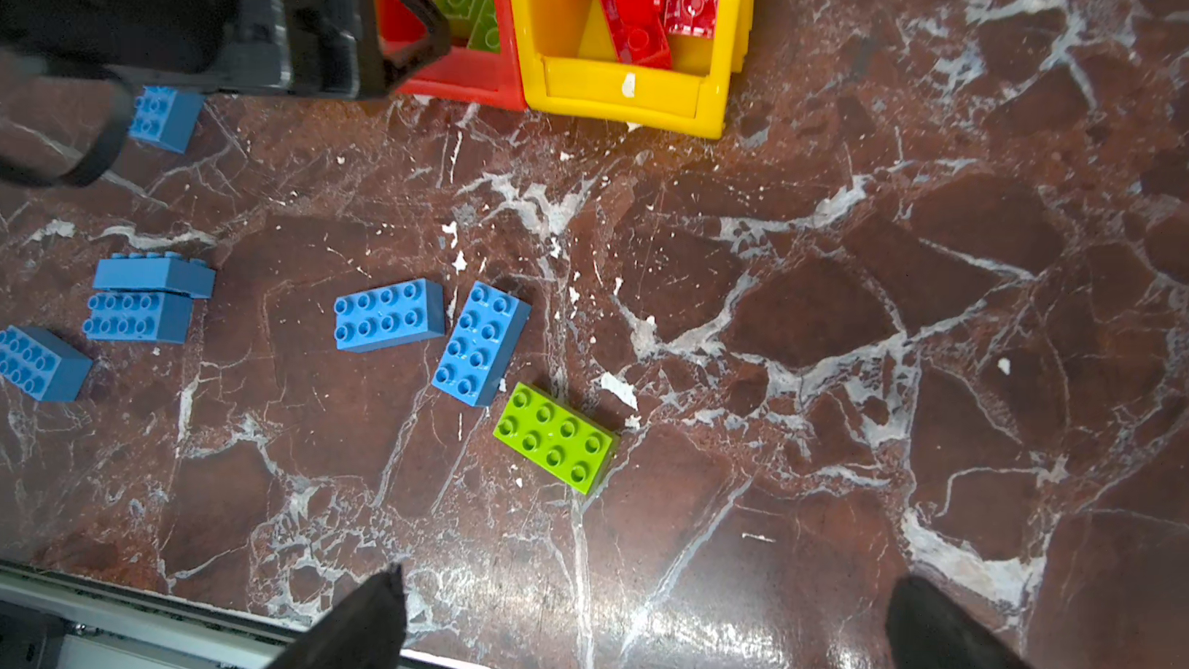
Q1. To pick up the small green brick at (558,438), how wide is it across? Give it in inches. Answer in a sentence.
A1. The small green brick at (558,438) measures 1.3 inches across.

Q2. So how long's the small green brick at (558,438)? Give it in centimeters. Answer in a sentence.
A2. In the real world, the longest dimension of the small green brick at (558,438) is about 6.4 centimeters.

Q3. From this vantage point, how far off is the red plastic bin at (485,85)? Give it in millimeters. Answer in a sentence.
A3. Looking through the camera, the red plastic bin at (485,85) is about 301 millimeters away.

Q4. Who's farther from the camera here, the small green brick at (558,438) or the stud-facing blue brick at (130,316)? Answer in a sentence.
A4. Given the small green brick at (558,438) and the stud-facing blue brick at (130,316), the farther one from the lens is the stud-facing blue brick.

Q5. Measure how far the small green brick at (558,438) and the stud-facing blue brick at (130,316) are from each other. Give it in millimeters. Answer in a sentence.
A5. A straight line from the small green brick at (558,438) to the stud-facing blue brick at (130,316) would be 329 millimeters long.

